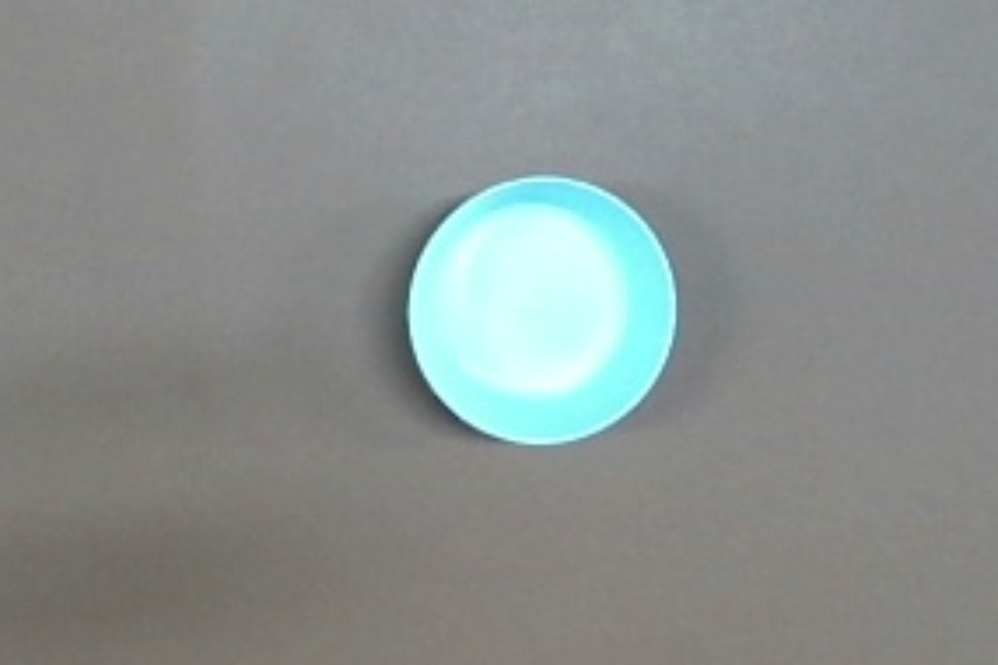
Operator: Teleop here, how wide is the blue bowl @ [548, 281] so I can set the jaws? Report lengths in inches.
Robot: 4.8 in.
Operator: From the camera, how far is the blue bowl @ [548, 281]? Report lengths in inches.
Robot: 25.3 in.
